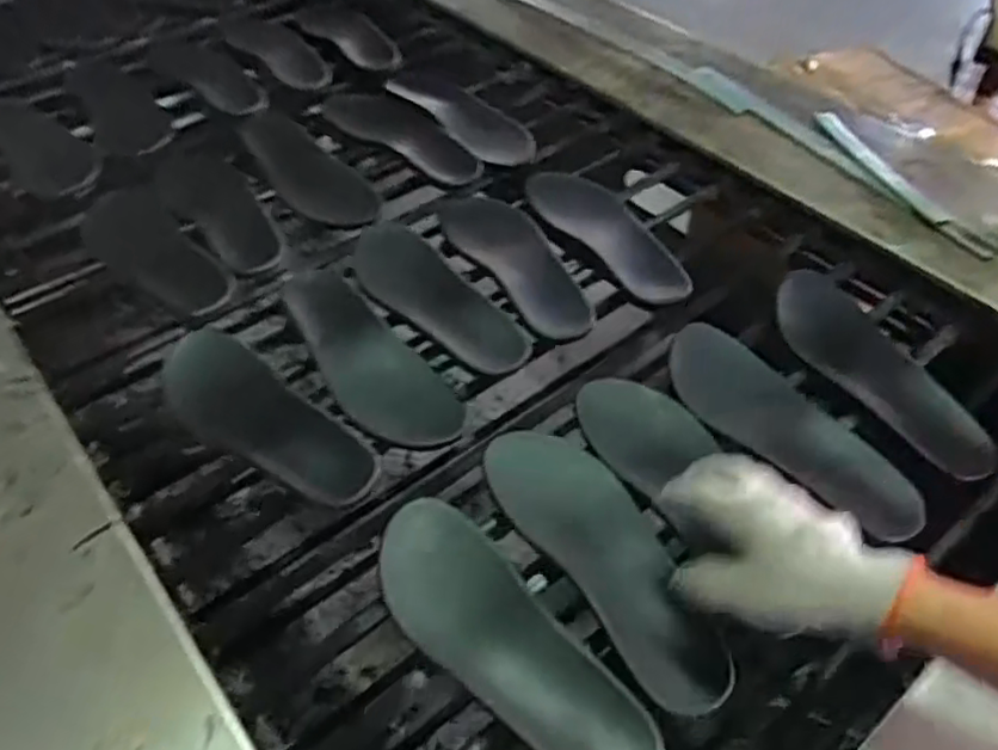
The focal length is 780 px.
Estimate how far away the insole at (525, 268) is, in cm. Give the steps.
Edge pixels: (456, 198), (586, 334)
Physical size ≈ 20.7 cm
Size in the image = √((586 - 456)² + (334 - 198)²) = 188 px
Distance from the camera = focal length × physical size / size in the image = 780 × 20.7 / 188 = 85.9 cm
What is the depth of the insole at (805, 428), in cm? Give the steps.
Edge pixels: (673, 341), (917, 535)
Physical size ≈ 28.0 cm
Size in the image = √((917 - 673)² + (535 - 341)²) = 312 px
Distance from the camera = focal length × physical size / size in the image = 780 × 28.0 / 312 = 70.0 cm
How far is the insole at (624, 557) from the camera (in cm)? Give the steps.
Edge pixels: (505, 433), (720, 706)
Physical size ≈ 28.1 cm
Size in the image = √((720 - 505)² + (706 - 433)²) = 347 px
Distance from the camera = focal length × physical size / size in the image = 780 × 28.1 / 347 = 63.2 cm
